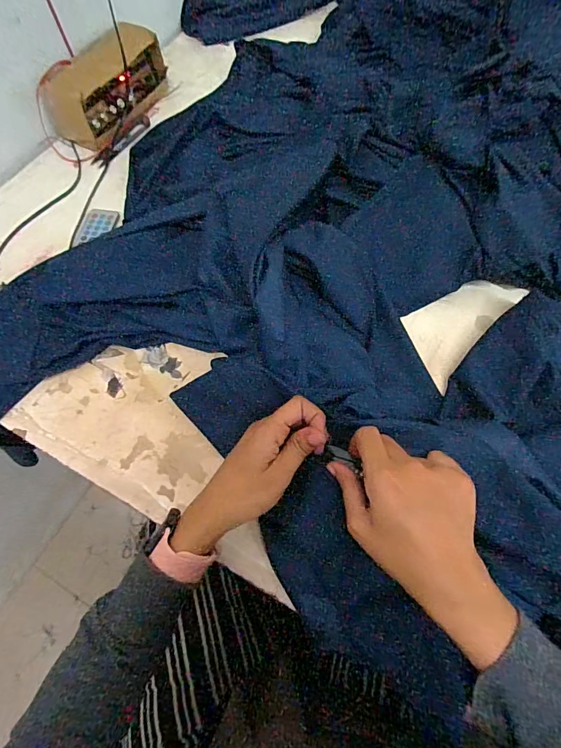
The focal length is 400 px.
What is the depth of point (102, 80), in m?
0.559
